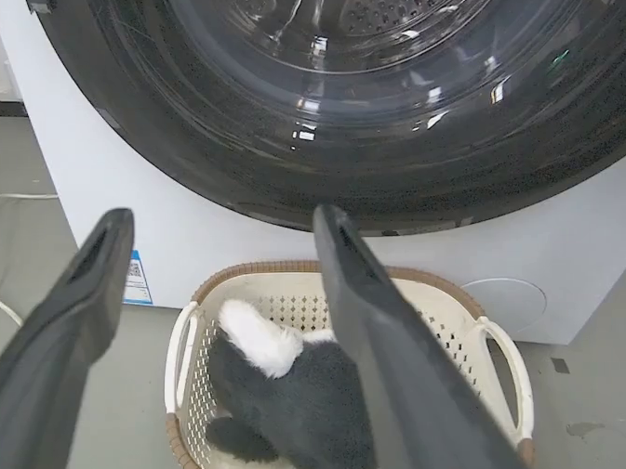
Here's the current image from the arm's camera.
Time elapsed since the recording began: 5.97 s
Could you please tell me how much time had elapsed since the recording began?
5.97 s

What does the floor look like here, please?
The floor is a plain grey surface with a few marks on it.

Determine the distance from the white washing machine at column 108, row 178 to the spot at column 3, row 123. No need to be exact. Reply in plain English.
A string stretched from the white washing machine at column 108, row 178 to the spot at column 3, row 123 would measure 808 mm.

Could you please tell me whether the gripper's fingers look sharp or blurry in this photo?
Somewhat blurry

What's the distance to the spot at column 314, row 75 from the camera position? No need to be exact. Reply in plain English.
The scene depth at the spot at column 314, row 75 is 404 mm.

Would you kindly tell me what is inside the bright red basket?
The basket is actually cream with a brown rim, and it holds something soft in dark grey and white.

